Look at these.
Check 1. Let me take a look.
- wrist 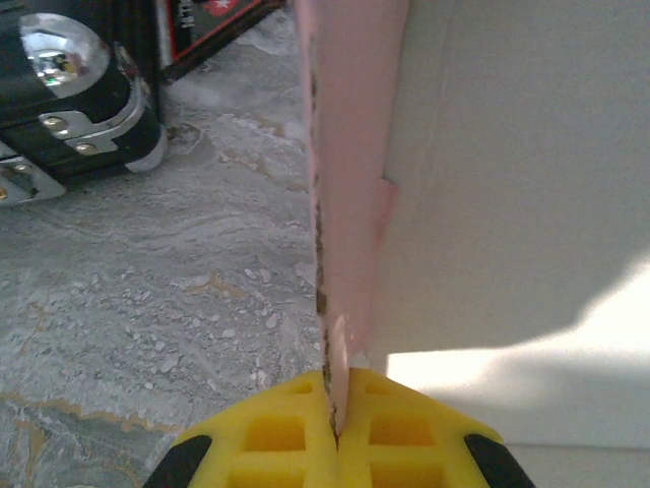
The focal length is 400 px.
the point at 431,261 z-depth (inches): 5.5
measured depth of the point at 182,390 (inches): 5.2
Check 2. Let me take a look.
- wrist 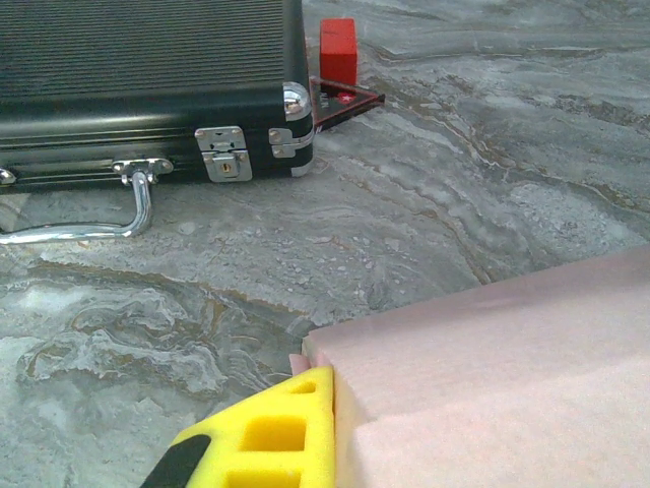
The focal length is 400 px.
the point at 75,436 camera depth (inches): 6.9
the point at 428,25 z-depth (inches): 15.6
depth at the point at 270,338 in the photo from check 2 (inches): 8.0
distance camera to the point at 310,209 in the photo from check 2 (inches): 10.0
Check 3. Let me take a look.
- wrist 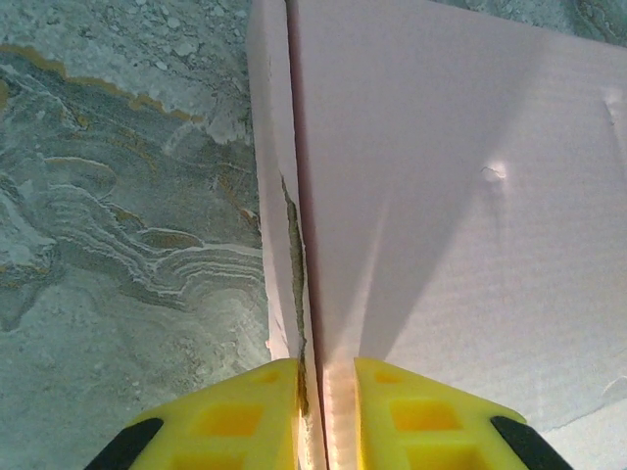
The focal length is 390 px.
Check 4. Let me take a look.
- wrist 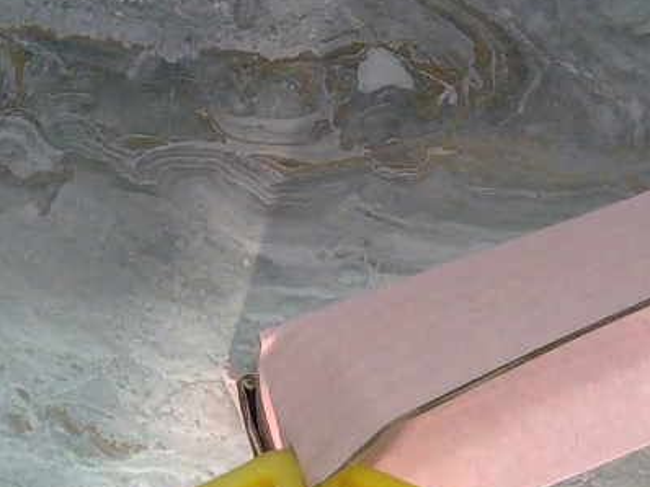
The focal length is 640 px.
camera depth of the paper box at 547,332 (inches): 4.7
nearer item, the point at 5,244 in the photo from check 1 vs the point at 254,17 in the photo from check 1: point at 5,244 in the photo from check 1
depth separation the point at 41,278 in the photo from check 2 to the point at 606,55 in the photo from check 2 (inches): 5.3
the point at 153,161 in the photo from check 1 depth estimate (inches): 6.1
